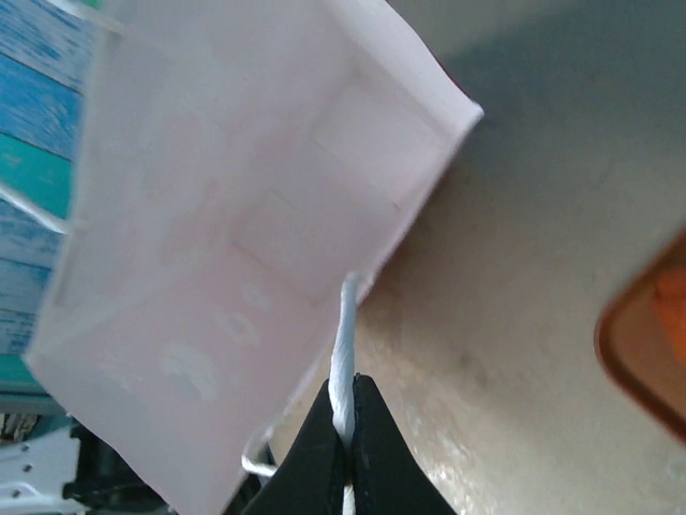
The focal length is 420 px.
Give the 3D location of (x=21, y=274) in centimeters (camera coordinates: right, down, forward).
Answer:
(-43.4, 2.6, 56.1)

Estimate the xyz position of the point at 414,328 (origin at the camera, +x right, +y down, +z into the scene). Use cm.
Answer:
(5.9, 6.1, 34.9)

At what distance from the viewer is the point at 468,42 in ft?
1.32

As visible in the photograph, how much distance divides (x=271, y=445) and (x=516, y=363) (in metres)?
0.26

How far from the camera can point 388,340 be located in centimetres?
36.4

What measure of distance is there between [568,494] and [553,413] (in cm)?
4.4

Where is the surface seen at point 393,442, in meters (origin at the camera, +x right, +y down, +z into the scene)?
(0.008, 0.030, 0.066)

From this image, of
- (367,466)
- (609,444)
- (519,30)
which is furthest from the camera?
(519,30)

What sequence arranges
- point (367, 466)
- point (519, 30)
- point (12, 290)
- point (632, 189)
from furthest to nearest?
point (12, 290) → point (519, 30) → point (632, 189) → point (367, 466)

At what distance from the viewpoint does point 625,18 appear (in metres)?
0.30

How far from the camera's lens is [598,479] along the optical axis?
0.770 ft

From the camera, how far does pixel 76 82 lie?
473mm

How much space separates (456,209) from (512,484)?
205 mm

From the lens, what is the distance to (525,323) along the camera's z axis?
0.29 m

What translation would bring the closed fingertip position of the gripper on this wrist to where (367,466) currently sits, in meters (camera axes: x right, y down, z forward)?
(0.002, -0.002, -0.036)

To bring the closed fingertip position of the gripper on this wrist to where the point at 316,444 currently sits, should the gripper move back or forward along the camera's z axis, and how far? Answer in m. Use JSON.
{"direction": "back", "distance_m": 0.030}

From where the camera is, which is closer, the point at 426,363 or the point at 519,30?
the point at 426,363

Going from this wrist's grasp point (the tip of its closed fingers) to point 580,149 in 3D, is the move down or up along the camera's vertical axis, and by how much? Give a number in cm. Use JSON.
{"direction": "up", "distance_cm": 10.8}

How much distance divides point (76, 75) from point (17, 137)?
9.9 centimetres

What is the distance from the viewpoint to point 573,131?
0.30 m

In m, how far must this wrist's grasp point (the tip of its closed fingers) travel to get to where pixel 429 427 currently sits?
0.25

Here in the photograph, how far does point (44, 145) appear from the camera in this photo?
492 millimetres

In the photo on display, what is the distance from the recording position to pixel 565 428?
253mm

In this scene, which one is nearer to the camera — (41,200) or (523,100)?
(523,100)

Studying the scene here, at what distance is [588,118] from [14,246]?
25.72 inches

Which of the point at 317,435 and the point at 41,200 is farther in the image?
the point at 41,200

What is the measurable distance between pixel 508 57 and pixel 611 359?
10.40 inches
